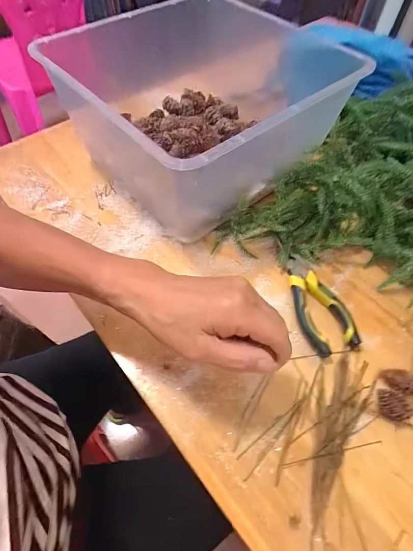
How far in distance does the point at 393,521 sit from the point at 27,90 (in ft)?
5.015

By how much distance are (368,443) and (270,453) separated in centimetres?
9.0

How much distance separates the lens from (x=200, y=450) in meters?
0.282

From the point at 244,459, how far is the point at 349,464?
0.305 ft

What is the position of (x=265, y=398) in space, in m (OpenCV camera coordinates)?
(0.057, 0.121, 0.310)

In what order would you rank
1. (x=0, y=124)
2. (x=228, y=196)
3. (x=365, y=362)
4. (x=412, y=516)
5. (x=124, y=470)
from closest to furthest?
(x=412, y=516)
(x=365, y=362)
(x=228, y=196)
(x=124, y=470)
(x=0, y=124)

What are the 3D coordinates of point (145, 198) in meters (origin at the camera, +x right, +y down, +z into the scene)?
(-0.084, -0.105, 0.443)

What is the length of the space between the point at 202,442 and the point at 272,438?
0.210ft

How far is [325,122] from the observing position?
408 mm

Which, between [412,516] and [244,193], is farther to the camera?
[244,193]

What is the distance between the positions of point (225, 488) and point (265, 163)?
378 millimetres

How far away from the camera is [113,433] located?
3.057ft

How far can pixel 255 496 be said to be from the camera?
26.6 centimetres

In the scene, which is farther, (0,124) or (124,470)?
(0,124)

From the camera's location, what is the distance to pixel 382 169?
1.256 feet

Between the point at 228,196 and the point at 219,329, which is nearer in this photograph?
the point at 219,329

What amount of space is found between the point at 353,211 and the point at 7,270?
1.221 ft

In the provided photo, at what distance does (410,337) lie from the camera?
0.351 m

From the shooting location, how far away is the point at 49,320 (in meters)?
0.708

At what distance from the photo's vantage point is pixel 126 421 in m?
0.935

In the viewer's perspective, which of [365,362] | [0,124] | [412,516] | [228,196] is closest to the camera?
[412,516]

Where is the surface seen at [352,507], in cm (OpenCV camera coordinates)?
(12.2, 19.5, 26.4)

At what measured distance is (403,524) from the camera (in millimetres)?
258
